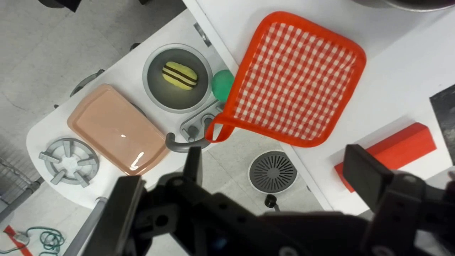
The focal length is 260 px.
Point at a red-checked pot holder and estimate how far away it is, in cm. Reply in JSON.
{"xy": [295, 80], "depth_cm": 23.0}
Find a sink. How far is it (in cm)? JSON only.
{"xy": [153, 92], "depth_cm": 61.6}
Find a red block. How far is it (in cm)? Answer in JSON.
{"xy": [401, 147], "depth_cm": 25.0}
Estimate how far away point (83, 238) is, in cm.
60.1
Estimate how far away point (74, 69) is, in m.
1.014
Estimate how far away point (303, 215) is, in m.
0.096
